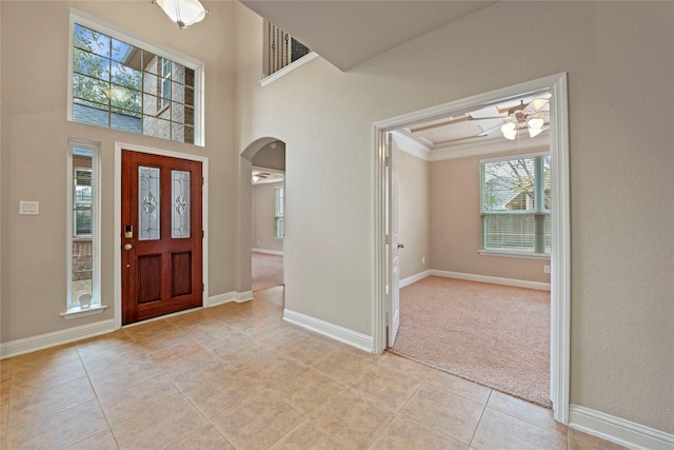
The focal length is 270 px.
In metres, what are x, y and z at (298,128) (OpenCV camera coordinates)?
(-0.45, -1.12, 3.12)

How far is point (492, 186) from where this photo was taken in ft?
17.0

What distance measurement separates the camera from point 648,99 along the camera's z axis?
4.64 feet

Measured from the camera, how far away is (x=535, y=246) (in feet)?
15.8

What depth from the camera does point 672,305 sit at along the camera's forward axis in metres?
1.38

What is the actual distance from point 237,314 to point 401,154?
3.83 metres

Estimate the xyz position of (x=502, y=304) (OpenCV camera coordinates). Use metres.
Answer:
(2.41, 1.15, 3.90)

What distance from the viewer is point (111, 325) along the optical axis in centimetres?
294

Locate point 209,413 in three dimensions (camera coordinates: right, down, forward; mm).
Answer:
(-805, 1186, 1693)

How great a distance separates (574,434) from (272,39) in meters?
4.83

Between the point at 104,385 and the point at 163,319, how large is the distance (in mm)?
1343

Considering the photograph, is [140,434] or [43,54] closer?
[140,434]

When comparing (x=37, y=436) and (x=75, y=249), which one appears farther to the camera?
(x=75, y=249)

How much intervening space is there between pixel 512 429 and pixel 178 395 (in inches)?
84.5

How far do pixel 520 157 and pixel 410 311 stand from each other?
3565mm

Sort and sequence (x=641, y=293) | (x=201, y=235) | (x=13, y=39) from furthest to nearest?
(x=201, y=235), (x=13, y=39), (x=641, y=293)

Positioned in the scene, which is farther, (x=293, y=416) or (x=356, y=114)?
(x=356, y=114)

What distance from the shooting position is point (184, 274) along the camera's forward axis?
11.7ft

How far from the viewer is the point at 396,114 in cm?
232

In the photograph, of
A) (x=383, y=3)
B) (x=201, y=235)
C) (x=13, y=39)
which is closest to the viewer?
(x=383, y=3)

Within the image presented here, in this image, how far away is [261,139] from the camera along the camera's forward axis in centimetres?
368

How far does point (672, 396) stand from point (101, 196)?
4.66m

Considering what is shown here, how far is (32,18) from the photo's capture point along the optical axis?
8.20 feet
